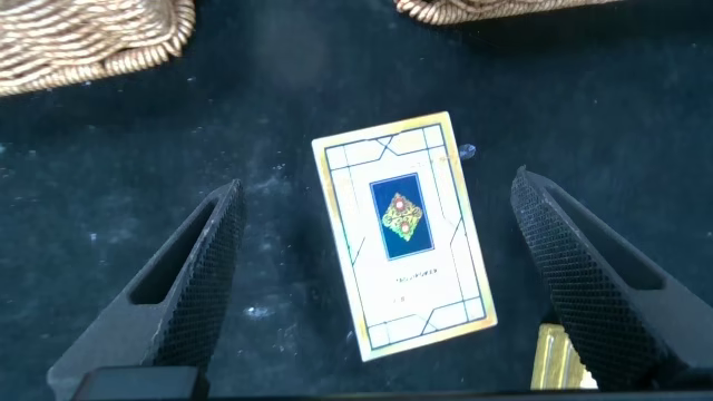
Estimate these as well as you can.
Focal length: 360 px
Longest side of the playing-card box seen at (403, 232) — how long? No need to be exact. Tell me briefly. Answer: Best guess, 0.10 m.
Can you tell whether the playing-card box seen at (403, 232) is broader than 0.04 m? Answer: Yes
